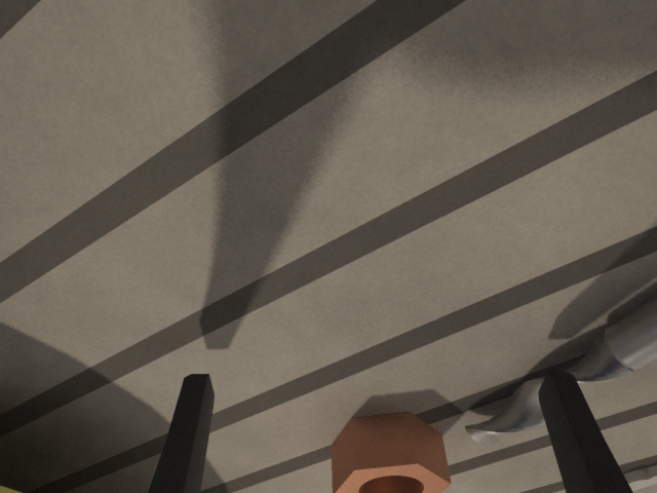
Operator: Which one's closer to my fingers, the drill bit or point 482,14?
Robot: The drill bit
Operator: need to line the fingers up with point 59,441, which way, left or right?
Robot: Left
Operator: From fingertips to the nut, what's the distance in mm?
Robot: 27 mm
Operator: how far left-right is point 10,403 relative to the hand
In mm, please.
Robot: Left by 85 mm
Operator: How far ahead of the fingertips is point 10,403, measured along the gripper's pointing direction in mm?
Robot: 7 mm
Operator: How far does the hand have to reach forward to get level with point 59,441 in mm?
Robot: 7 mm
